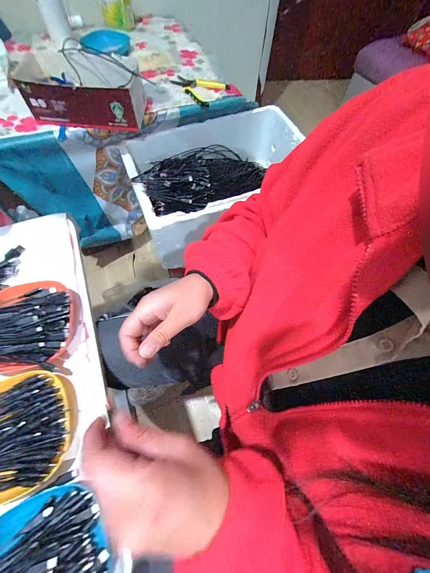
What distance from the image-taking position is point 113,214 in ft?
2.887

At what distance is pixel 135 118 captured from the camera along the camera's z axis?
1.916 ft

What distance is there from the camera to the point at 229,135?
785mm

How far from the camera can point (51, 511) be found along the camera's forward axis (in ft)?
0.950

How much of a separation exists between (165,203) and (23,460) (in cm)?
53.4

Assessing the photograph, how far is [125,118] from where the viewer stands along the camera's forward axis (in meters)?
0.575

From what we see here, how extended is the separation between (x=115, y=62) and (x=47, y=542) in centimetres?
80.4

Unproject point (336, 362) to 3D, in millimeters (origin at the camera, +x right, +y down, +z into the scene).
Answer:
(107, 67, 218)

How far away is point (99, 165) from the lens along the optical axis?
28.34 inches

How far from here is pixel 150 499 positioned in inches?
5.86

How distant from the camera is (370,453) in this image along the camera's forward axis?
176 mm

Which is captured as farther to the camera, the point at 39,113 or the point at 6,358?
the point at 39,113

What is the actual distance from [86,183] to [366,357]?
2.735ft

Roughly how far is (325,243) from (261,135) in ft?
2.507

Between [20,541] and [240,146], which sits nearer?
[20,541]

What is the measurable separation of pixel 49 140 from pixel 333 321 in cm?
72.5

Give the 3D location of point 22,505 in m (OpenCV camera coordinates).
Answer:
(-0.227, 0.257, 0.296)

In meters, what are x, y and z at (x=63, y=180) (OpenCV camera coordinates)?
(-0.429, -0.300, 0.692)

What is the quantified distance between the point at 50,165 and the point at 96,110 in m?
0.200

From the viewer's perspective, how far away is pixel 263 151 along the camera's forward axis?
2.859ft

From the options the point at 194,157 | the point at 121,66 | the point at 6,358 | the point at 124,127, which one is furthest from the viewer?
the point at 194,157

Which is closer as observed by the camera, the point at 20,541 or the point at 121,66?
the point at 20,541

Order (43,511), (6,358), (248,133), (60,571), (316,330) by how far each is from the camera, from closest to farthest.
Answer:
(316,330) < (60,571) < (43,511) < (6,358) < (248,133)
